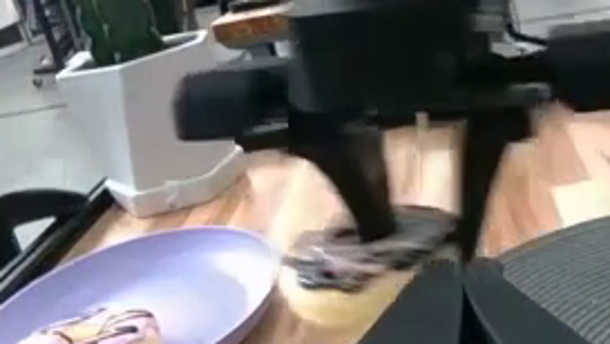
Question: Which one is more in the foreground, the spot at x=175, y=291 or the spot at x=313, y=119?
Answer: The spot at x=313, y=119.

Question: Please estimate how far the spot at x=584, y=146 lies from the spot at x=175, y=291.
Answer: 0.354 meters.

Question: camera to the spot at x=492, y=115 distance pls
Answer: 0.267 meters.

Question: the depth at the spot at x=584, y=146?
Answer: 0.599 meters.

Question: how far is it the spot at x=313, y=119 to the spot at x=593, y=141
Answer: 0.404 meters.

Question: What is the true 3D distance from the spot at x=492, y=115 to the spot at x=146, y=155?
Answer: 0.467 meters.

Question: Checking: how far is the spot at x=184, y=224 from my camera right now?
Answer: 0.663 meters.

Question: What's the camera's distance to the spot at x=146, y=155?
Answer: 0.683 meters.

